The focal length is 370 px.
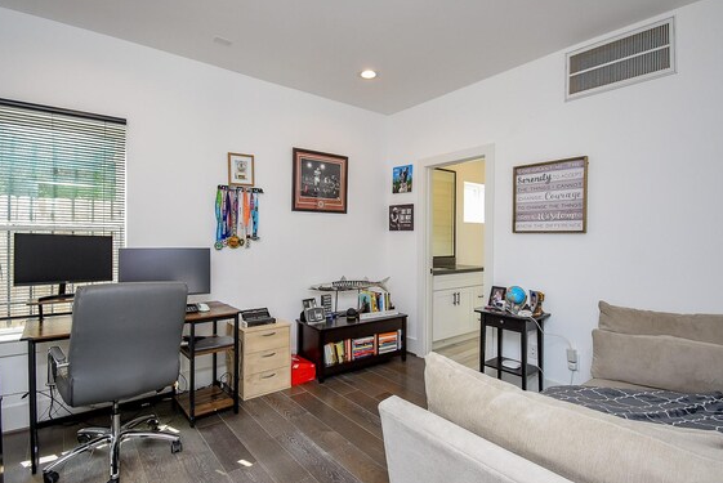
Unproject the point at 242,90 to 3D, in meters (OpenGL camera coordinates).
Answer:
(-1.08, 1.38, -3.35)

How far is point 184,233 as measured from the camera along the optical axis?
3030mm

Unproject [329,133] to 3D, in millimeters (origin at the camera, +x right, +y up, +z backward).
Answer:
(-348, 1164, -3937)

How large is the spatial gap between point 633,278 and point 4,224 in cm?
424

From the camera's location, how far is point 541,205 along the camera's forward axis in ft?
9.77

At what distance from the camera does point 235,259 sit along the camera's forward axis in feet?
10.8

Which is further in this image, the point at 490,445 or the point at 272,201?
the point at 272,201

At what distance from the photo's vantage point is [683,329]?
206 centimetres

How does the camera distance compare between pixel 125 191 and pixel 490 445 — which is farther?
pixel 125 191

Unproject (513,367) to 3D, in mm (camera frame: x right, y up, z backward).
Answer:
(1230, -1023, -2955)

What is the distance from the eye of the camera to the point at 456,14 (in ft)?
7.86

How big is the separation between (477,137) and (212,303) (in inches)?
111

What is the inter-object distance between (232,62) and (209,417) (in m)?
2.84

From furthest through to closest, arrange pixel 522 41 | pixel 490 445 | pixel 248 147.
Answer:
pixel 248 147
pixel 522 41
pixel 490 445

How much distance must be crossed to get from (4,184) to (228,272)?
158 centimetres

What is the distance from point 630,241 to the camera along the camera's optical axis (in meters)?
2.52

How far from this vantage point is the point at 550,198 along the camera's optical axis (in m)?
2.92

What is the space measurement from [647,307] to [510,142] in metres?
1.63

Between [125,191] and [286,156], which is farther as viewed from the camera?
[286,156]

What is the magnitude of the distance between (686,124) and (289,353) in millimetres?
3295

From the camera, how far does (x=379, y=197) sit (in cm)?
439

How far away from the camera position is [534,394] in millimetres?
1079

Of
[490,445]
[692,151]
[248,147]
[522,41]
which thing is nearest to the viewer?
[490,445]
